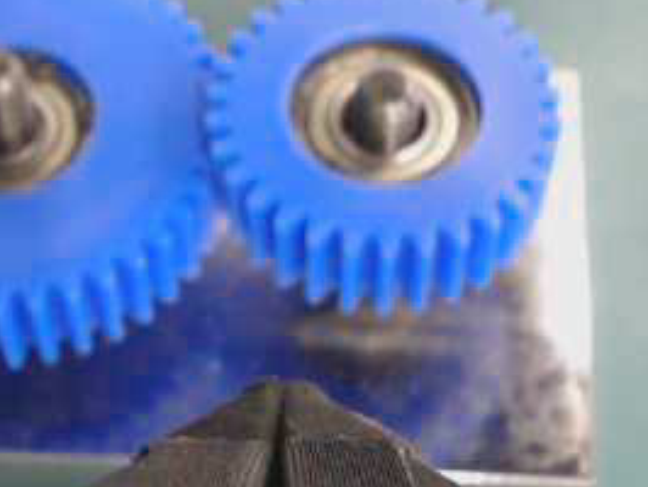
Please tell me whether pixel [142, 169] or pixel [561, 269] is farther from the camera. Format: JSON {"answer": "pixel [561, 269]"}
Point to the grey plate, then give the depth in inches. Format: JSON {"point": [539, 424], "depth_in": 10.9}
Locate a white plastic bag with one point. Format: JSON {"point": null}
